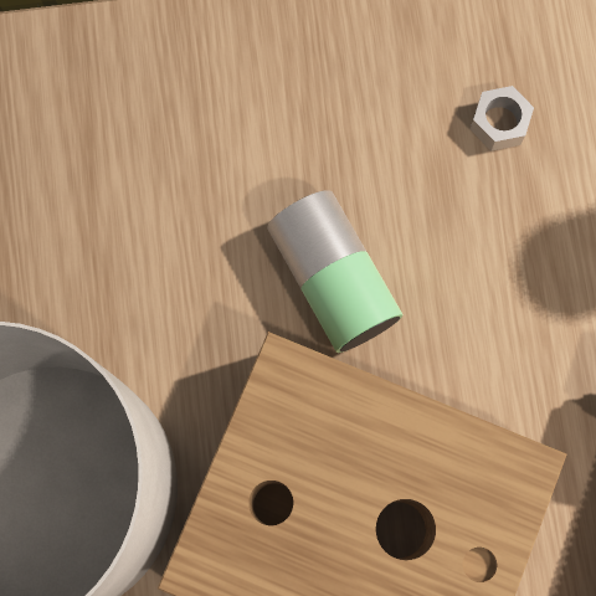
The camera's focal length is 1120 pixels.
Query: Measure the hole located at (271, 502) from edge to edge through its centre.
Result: 1.4 cm
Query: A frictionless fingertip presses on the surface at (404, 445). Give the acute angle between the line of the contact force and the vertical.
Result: 0°
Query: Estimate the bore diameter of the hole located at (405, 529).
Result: 1.9 cm
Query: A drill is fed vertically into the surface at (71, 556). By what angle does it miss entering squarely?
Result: 0°
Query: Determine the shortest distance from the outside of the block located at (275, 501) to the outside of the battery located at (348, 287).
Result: 0.6 cm
